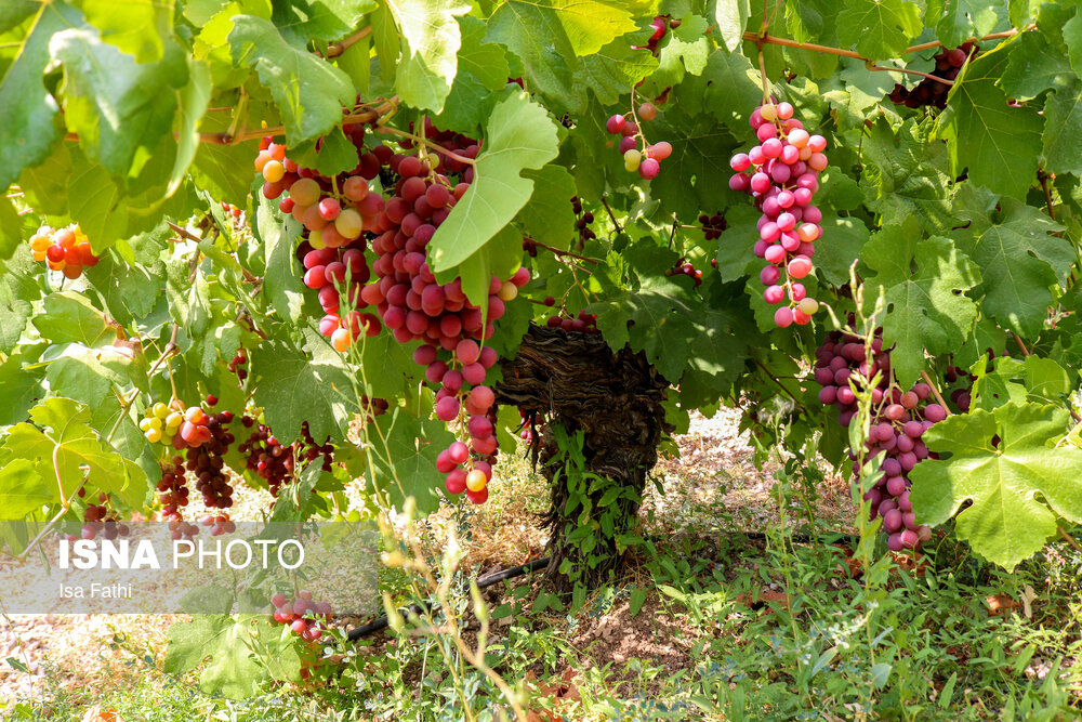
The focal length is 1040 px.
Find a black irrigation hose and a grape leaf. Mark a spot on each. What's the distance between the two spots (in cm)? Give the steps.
Black irrigation hose: at (480, 582), depth ≈ 182.3 cm
Grape leaf: at (496, 181), depth ≈ 86.9 cm
Difference across the image ≈ 54.5 cm
Depth difference = 182.3 - 86.9 = 95.4 cm
Total distance = sqrt(difference across the image^2 + depth difference^2) = sqrt(54.5^2 + 95.4^2) = 109.9 cm
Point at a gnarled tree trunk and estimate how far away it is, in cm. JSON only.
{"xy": [602, 421], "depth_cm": 166.2}
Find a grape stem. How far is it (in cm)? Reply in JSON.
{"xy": [426, 144], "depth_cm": 95.3}
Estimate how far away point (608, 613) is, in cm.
158.2
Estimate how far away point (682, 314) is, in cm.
148.9
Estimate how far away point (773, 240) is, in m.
1.132
